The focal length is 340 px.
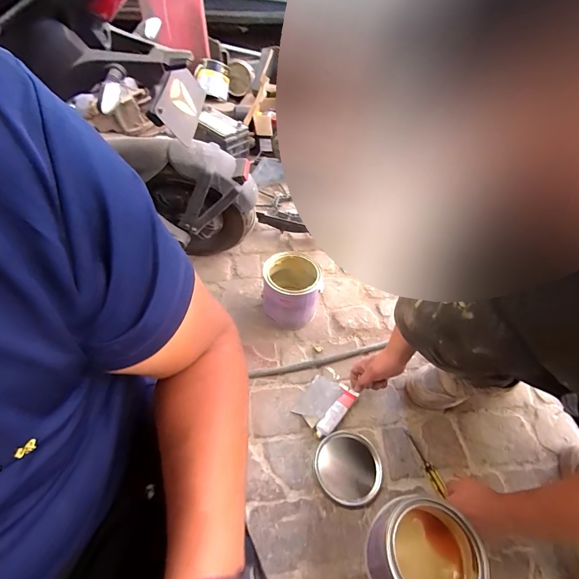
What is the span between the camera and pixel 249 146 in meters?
1.602

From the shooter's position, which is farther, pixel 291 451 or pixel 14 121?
pixel 291 451

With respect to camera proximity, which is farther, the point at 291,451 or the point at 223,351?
the point at 291,451

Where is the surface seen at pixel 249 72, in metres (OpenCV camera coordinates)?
(-0.233, -1.266, 1.993)

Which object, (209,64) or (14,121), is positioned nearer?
(14,121)

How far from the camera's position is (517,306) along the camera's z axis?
1.495ft

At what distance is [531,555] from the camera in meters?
0.676

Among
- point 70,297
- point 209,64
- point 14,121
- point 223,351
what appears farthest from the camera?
point 209,64

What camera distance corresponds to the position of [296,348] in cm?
95.2

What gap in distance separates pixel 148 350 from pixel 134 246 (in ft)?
0.279

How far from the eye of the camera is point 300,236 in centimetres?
123.8

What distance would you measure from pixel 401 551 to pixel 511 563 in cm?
26.0

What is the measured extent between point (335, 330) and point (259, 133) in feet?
3.273

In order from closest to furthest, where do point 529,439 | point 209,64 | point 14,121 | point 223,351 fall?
1. point 14,121
2. point 223,351
3. point 529,439
4. point 209,64

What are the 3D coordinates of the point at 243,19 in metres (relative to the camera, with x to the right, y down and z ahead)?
(-0.302, -1.769, 2.244)

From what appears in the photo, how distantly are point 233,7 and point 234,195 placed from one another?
6.471 feet

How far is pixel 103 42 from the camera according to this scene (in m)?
0.636

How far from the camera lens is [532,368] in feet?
1.821

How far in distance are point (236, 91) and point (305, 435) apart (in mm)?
1956

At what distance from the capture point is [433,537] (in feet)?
2.033

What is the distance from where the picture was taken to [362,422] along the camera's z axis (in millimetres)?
828

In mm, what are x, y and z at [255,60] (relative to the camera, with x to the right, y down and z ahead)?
(-209, -1395, 2084)

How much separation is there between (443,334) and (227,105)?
166.7 cm
